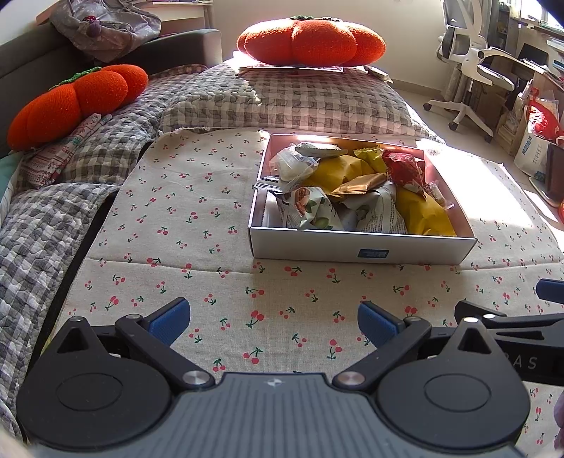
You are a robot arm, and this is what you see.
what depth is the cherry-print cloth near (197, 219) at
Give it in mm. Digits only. 315
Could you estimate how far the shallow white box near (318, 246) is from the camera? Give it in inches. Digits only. 10.0
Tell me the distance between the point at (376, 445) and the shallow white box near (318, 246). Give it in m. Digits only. 0.220
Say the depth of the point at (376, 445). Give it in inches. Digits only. 1.5
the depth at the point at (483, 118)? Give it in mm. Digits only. 1340
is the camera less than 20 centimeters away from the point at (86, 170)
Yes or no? no
